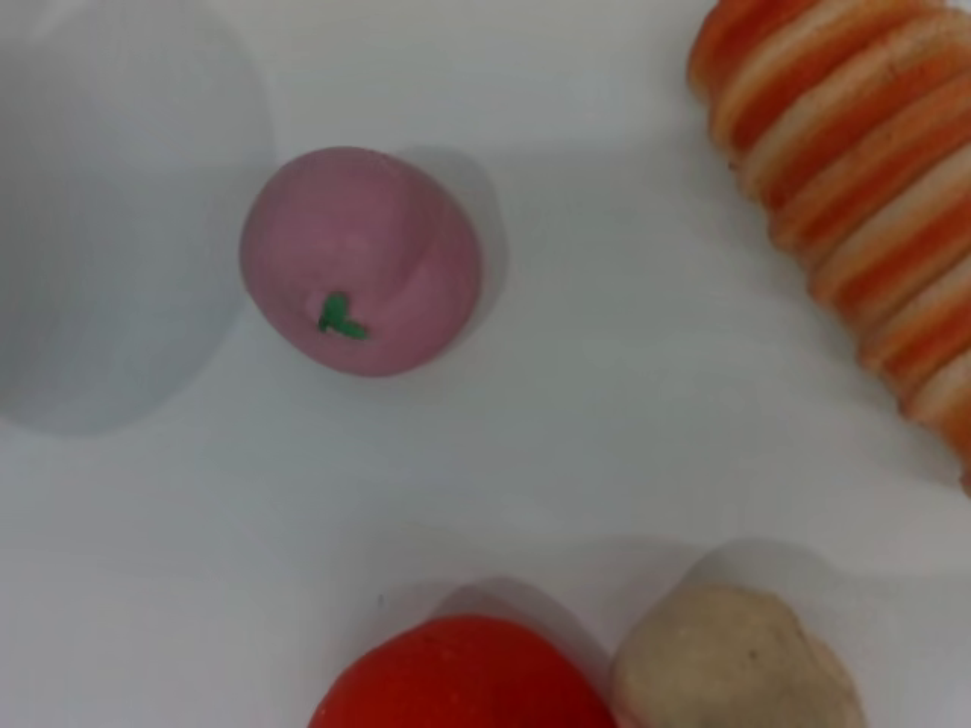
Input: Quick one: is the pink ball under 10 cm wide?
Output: Yes.
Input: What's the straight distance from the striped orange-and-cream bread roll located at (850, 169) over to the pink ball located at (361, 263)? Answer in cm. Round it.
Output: 12 cm.
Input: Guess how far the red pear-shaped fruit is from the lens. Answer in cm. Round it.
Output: 21 cm.
